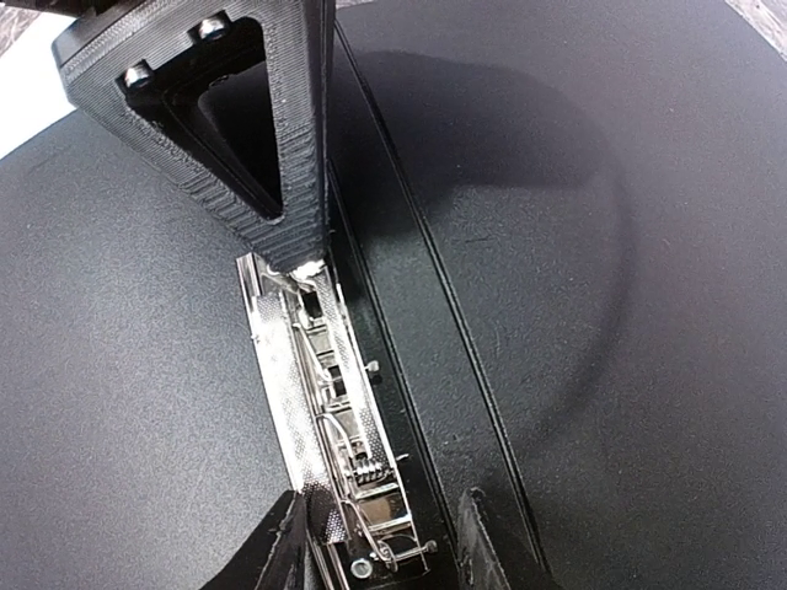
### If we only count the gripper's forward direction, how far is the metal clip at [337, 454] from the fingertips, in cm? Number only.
1.2

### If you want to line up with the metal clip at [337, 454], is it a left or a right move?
left

